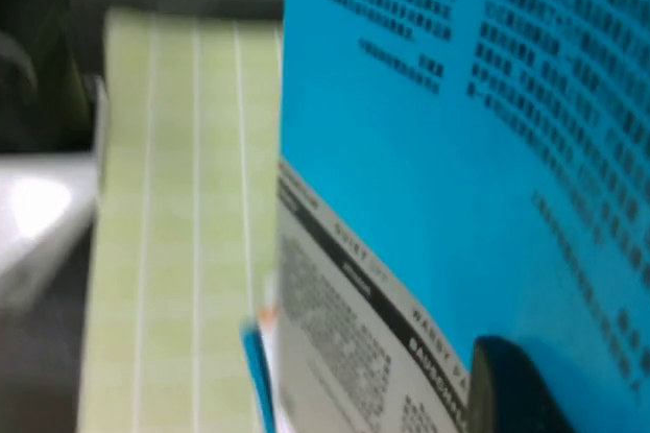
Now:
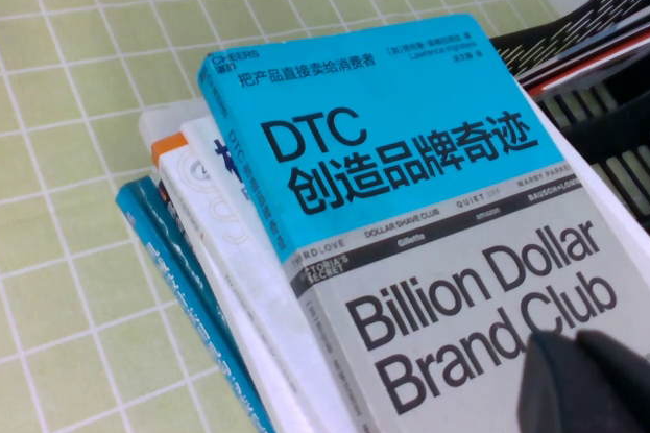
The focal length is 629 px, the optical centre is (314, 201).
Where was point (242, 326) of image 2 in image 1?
out of view
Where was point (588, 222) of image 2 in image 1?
out of view
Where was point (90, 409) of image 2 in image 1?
out of view
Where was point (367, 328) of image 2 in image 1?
out of view
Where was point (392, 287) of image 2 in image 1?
out of view
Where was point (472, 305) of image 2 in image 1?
out of view
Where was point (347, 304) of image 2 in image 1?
out of view
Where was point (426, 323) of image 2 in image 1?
out of view
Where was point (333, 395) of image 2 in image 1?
out of view
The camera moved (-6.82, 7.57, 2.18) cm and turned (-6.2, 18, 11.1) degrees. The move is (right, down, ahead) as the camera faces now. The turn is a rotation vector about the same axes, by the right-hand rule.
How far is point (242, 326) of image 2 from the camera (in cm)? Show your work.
Same point in image 1: out of view, so can't triangulate
Depth by eye ≈ 28.5 cm
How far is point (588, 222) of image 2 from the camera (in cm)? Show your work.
Same point in image 1: out of view, so can't triangulate
Depth by eye ≈ 33.6 cm
